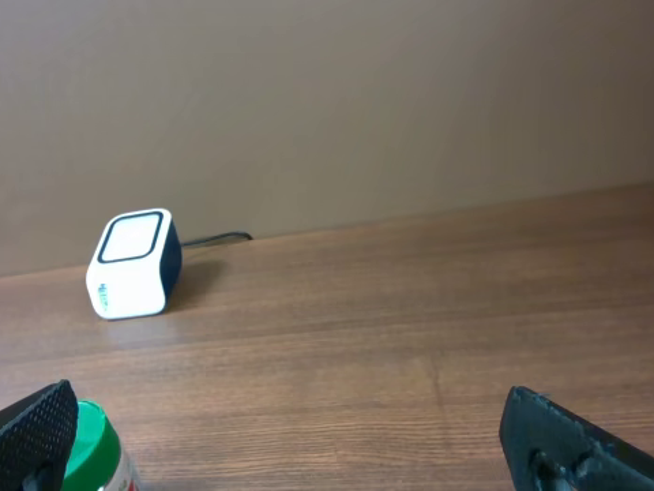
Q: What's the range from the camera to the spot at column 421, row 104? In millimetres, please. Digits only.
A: 558
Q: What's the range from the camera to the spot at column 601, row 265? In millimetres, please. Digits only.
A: 453
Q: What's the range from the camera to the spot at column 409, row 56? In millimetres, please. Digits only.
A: 532
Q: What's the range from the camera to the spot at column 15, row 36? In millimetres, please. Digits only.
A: 502
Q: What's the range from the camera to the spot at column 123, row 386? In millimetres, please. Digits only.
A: 386
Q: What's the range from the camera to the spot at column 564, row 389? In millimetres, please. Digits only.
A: 322
